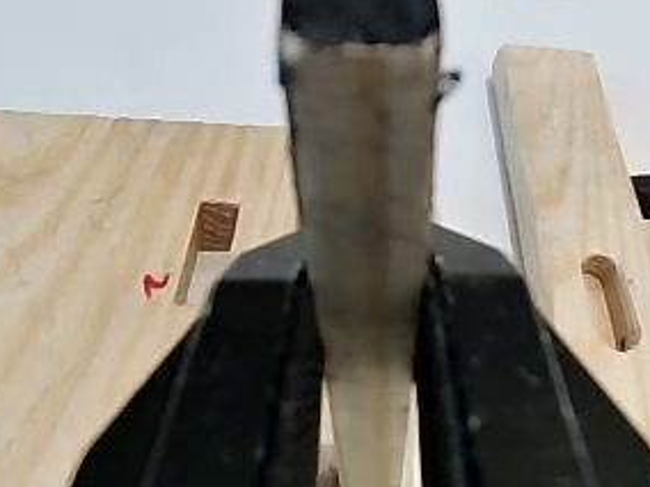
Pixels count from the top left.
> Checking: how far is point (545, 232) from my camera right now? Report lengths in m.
0.21m.
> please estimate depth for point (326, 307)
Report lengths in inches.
3in.
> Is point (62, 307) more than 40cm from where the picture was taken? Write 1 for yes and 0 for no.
0
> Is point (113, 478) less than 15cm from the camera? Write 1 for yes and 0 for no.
1
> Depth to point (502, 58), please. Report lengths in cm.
25cm.
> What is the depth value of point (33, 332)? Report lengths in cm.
20cm.
